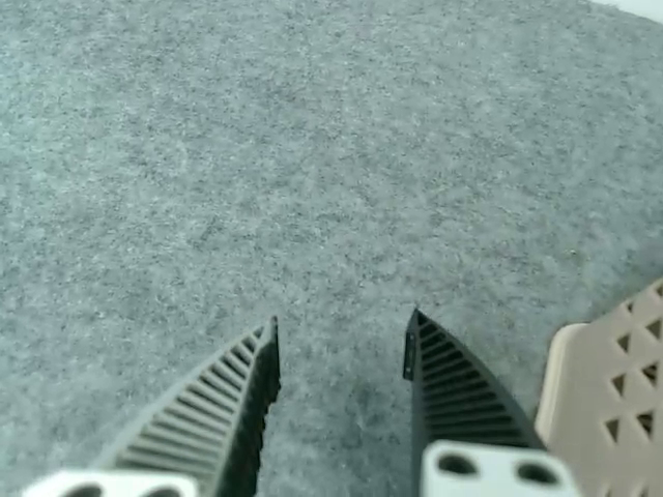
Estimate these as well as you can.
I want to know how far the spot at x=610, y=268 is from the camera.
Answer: 216 millimetres.
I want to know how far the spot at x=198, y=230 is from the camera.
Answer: 196 millimetres.
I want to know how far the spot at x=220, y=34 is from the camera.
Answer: 242 millimetres.
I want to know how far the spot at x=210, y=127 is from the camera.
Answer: 217 millimetres.
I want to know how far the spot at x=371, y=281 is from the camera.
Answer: 198 millimetres.
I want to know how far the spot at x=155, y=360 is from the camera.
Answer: 175 millimetres.
